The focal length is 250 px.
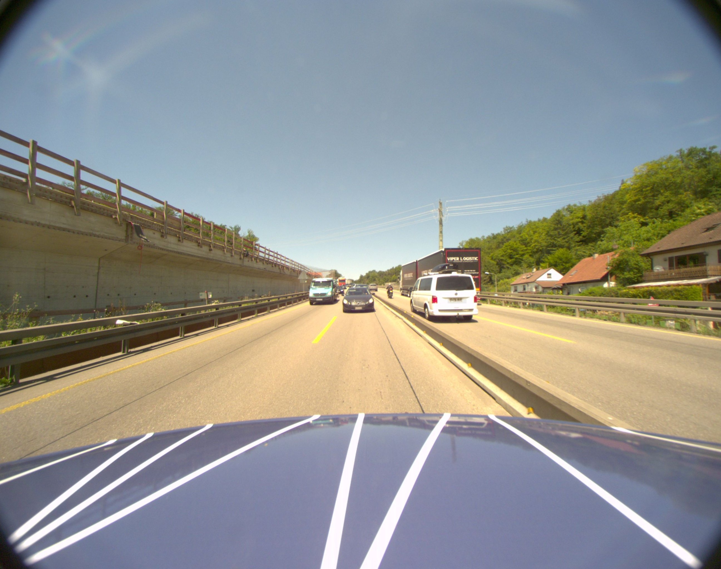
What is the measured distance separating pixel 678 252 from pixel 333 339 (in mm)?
36255

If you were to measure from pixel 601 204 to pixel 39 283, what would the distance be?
97795mm

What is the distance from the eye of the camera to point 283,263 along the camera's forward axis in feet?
99.0

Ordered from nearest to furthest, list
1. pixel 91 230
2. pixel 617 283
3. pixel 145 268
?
pixel 91 230, pixel 145 268, pixel 617 283

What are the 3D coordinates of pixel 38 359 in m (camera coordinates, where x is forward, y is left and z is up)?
(4.45, 5.68, -1.27)

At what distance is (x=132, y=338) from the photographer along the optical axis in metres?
6.22

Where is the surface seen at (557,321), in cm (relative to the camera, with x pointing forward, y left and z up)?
(1078, -833, -144)

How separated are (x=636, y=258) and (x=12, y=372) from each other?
4689 centimetres

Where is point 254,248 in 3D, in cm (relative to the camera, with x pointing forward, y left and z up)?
(2160, 914, 329)

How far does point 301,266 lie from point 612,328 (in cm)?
3770

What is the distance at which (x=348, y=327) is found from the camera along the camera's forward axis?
995 cm

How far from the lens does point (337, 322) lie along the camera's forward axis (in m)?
11.4

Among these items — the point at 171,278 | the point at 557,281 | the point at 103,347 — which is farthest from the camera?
the point at 557,281

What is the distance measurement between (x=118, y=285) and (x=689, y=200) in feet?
305

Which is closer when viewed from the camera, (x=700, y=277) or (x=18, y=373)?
(x=18, y=373)

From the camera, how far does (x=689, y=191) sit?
57440 mm

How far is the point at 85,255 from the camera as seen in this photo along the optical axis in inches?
356

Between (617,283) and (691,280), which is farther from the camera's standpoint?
(617,283)

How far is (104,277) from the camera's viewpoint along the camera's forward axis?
395 inches

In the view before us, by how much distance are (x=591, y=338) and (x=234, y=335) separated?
37.4 feet

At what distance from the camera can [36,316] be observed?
22.4ft

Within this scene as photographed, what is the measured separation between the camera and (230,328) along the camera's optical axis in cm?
1078

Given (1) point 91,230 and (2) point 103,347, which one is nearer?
(2) point 103,347
